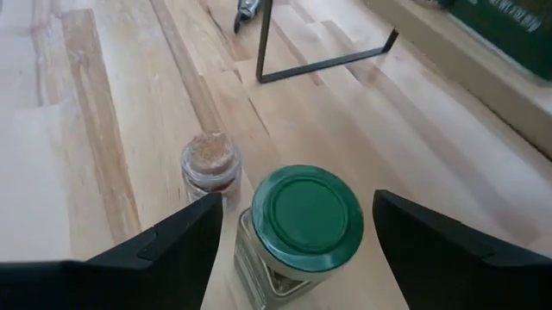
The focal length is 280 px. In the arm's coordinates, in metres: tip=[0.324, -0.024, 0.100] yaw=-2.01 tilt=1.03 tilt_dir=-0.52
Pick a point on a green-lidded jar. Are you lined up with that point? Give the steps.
Green-lidded jar: pixel (301, 232)
Going straight down, the gripper lands at: (301, 204)
Gap right in the picture ≈ -0.001 m
Gap up in the picture ≈ -0.012 m
Picture right, in the arm's axes = (cos(yaw), sin(yaw)) = (cos(-2.01), sin(-2.01)) = (-0.425, -0.905)
Picture up, in the arm's axes = (-sin(yaw), cos(yaw)) = (0.905, -0.425)
Move = gap right × picture right + gap up × picture up = -0.001 × (-0.425, -0.905) + (-0.012) × (0.905, -0.425) = (-0.010, 0.006) m
Goal = tip + move = (0.324, -0.024) + (-0.010, 0.006) = (0.314, -0.018) m
Distance to move = √((-0.010)² + 0.006²) = 0.012 m
Lined up (within 0.02 m)? 0.012 < 0.02, so yes
